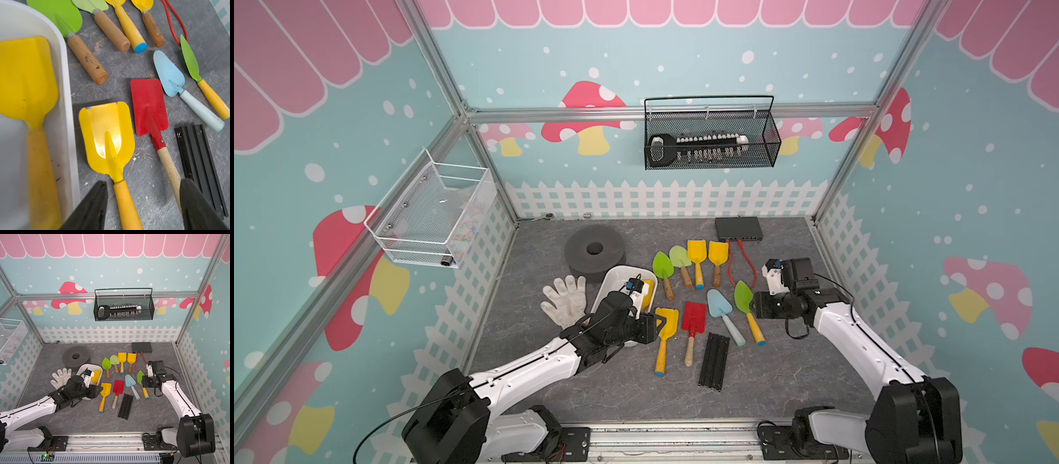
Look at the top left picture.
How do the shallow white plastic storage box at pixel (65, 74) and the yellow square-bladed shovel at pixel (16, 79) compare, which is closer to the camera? shallow white plastic storage box
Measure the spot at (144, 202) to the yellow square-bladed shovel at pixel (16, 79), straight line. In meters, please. 0.223
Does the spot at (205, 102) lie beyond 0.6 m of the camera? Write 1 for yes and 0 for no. 0
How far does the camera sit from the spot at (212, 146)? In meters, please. 0.283
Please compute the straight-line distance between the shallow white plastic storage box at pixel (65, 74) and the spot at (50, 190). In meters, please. 0.111
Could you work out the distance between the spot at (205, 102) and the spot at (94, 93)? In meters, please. 0.257
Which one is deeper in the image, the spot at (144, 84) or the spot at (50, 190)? spot at (144, 84)
